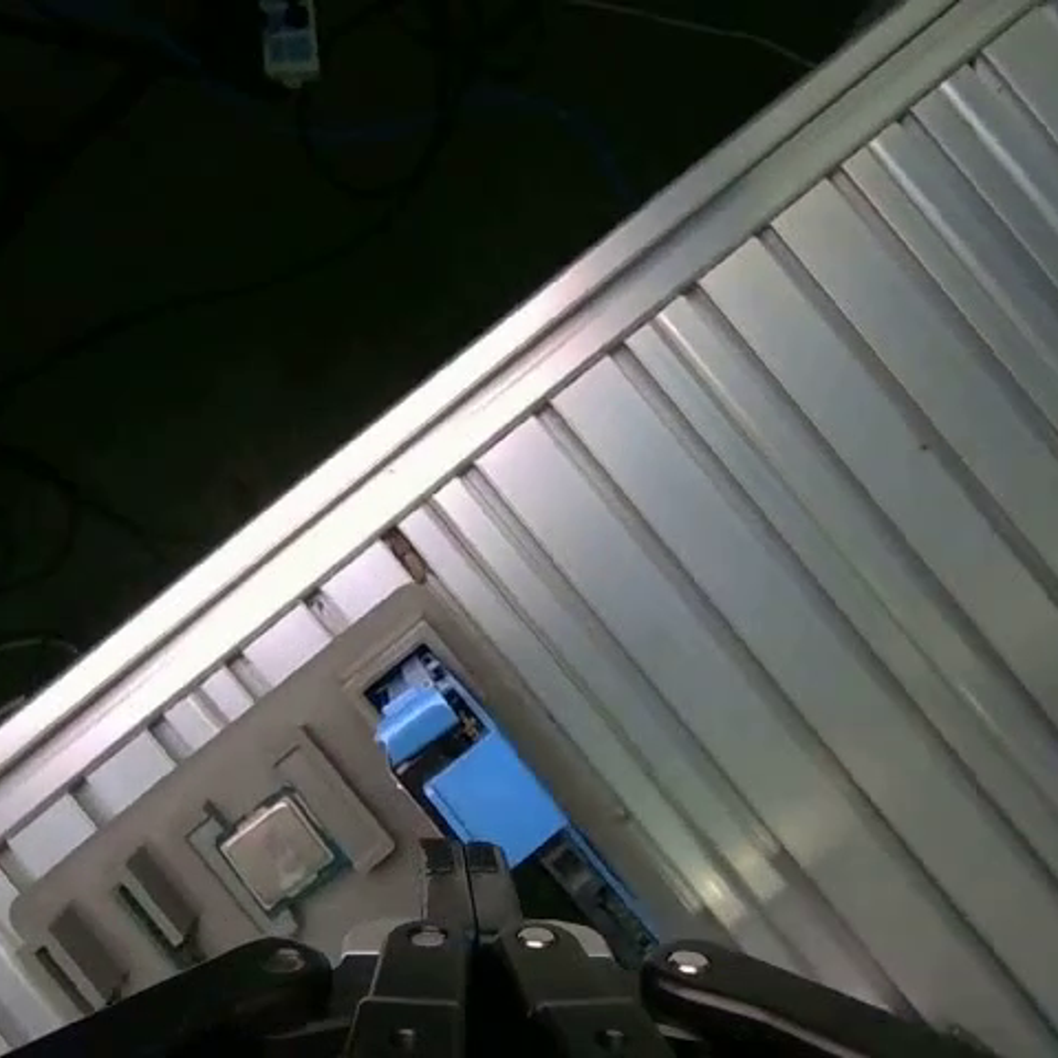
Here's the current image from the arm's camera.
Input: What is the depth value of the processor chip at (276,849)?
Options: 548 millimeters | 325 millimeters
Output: 325 millimeters
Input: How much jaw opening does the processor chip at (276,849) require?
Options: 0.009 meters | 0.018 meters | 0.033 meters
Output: 0.033 meters
